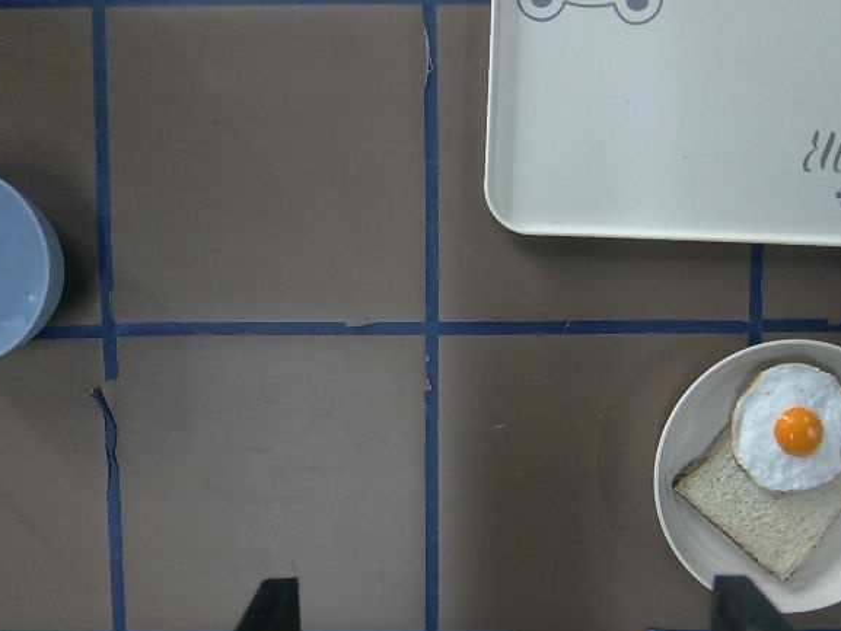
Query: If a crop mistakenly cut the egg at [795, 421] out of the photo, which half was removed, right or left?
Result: right
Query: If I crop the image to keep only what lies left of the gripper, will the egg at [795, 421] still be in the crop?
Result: no
